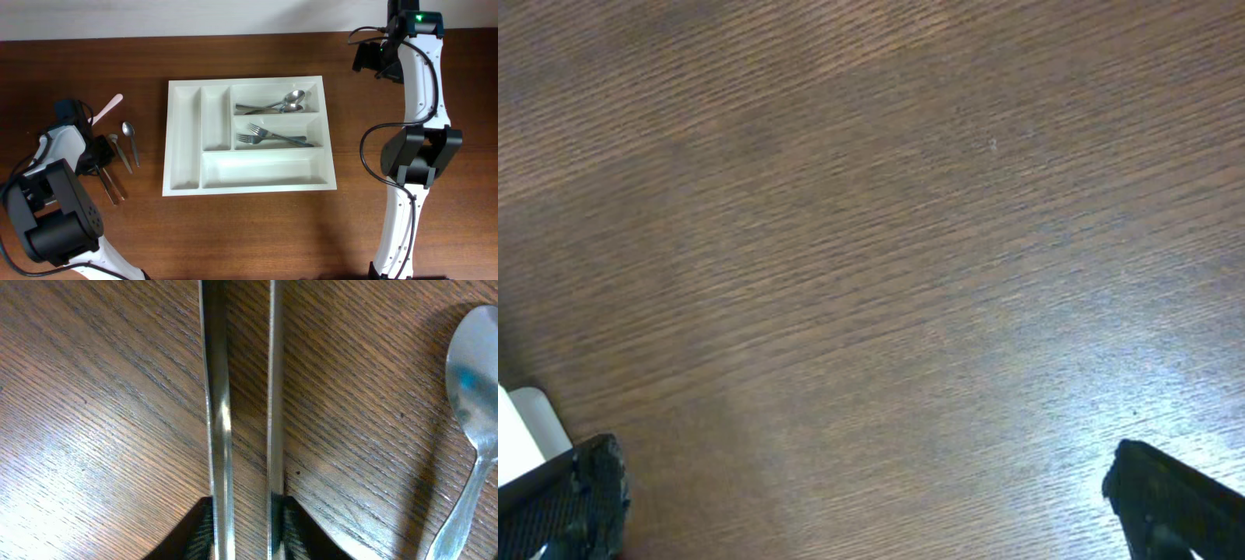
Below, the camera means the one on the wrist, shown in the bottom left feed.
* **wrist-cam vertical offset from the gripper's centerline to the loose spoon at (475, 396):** 4.5 cm up.
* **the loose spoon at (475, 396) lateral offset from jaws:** 7.1 cm right.
